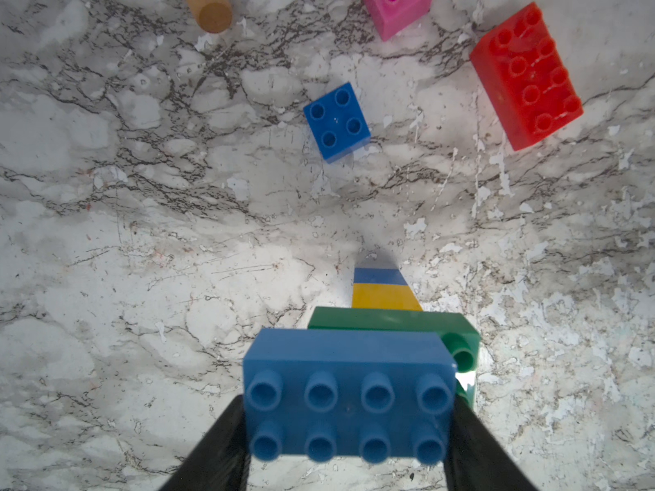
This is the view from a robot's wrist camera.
> From the camera, how far is the loose dark-blue brick near (337, 122)? Reply in plain English.
Somewhere near 6 inches.
> Distance, the loose dark-blue brick near (337, 122) to the bench near (115, 255)? Reply in plain English.
About 7 inches.
> Please report the distance between the lens and the bench near (115, 255). Reply in plain English.
It's about 8 inches away.
> Could you estimate how much farther the spot at pixel (624, 183) is from the camera than the light-blue brick near (348, 395)? Reply in plain English.
3 inches farther.
